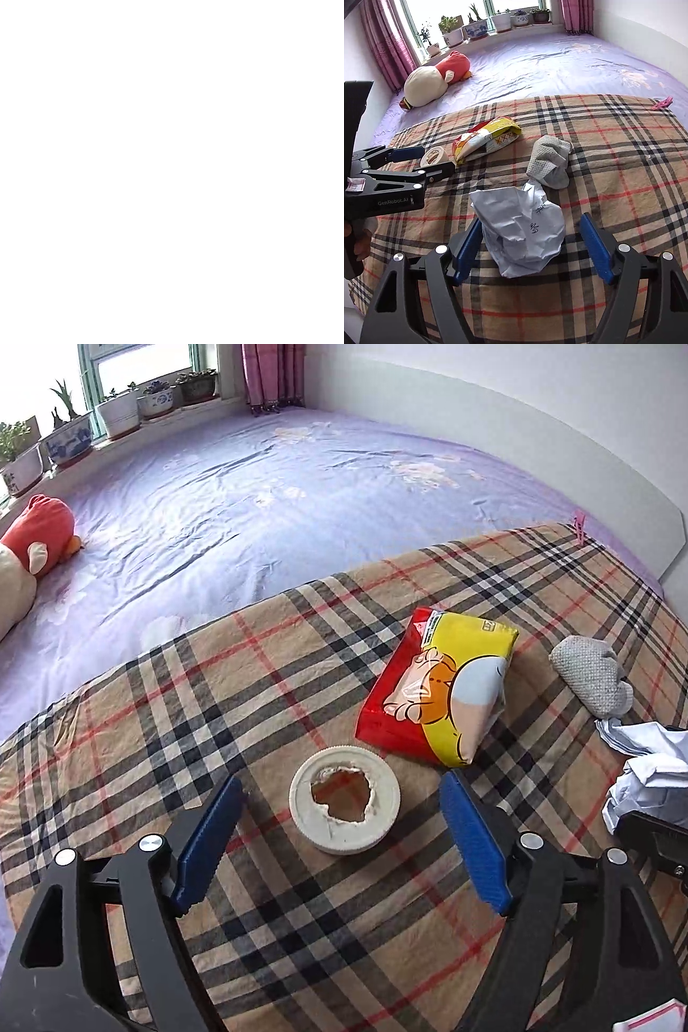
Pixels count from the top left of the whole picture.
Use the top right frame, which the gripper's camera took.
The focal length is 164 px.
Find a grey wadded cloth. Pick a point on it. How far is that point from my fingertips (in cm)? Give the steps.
Where the fingertips would meet: at (534, 219), depth ≈ 12.9 cm
Grey wadded cloth: at (551, 161), depth ≈ 13.7 cm
Ahead = object depth − fingertip depth = 13.7 − 12.9 = 0.8 cm
Right of the fingertips ≈ 1.4 cm
Down from the fingertips ≈ -4.7 cm
Straight-line distance = √(ahead² + right² + down²) = √(0.8² + 1.4² + (-4.7)²) = 5.0 cm
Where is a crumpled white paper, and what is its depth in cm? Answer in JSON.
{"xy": [523, 227], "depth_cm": 9.3}
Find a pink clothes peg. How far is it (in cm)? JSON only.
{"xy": [662, 103], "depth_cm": 20.5}
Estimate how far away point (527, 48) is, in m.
1.050
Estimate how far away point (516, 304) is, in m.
0.092
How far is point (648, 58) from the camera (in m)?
0.741
